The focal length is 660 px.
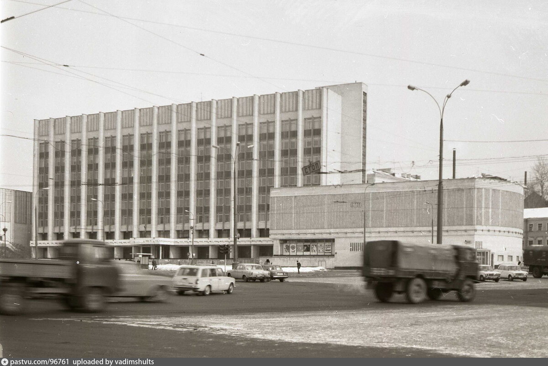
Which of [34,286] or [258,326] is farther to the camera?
[34,286]

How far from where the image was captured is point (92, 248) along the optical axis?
58.1 feet

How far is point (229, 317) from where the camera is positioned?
16.4m

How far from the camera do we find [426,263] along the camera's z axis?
23.3 m

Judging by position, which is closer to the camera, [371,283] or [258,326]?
[258,326]

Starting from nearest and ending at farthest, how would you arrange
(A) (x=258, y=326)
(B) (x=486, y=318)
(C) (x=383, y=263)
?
(A) (x=258, y=326) < (B) (x=486, y=318) < (C) (x=383, y=263)

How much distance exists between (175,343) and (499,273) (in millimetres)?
44680

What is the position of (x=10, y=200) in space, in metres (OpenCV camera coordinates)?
(-26.13, 1.70, 65.12)

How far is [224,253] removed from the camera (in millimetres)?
47344

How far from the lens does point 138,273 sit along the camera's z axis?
870 inches

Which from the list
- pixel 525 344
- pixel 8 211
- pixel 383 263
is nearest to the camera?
pixel 525 344

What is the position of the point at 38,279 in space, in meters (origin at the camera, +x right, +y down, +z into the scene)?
(-5.91, 2.42, 16.47)

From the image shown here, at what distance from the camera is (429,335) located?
1241 cm

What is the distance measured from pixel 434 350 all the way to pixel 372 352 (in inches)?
39.8

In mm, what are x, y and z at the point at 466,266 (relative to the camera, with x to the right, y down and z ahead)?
(7192, 3123, 24500)

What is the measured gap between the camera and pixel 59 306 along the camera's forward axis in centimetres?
1933

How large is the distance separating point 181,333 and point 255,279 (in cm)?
3513

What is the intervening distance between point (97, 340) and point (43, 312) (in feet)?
22.1

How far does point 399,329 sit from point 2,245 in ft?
173

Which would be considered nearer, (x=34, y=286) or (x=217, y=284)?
(x=34, y=286)

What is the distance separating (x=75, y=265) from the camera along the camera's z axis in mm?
17250

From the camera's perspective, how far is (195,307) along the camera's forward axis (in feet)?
66.8

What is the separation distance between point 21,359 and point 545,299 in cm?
2189
